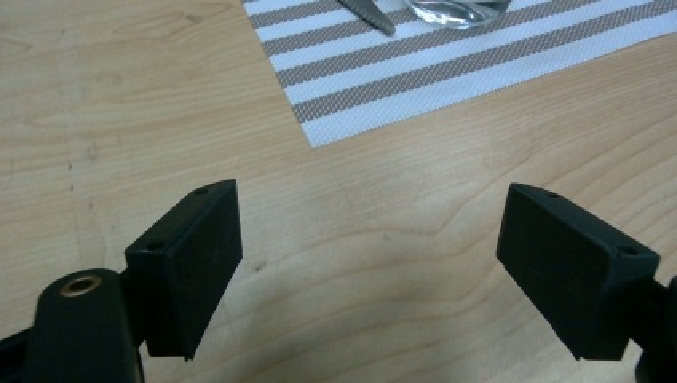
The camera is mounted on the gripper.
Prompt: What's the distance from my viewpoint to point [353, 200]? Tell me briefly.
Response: Measured from the camera, point [353, 200] is 139 millimeters away.

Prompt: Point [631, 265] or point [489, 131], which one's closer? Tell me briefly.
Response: Between point [489, 131] and point [631, 265], the lens is nearest to point [631, 265].

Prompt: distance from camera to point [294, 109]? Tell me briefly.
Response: Relative to the camera, point [294, 109] sits at a depth of 158 millimeters.

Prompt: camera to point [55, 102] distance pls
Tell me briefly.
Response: Measured from the camera, point [55, 102] is 156 millimeters away.

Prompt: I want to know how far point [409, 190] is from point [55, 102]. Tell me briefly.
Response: Going straight from point [409, 190] to point [55, 102] covers 163 millimeters.

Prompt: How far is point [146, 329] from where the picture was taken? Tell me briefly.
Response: In camera coordinates, point [146, 329] has a depth of 68 millimeters.

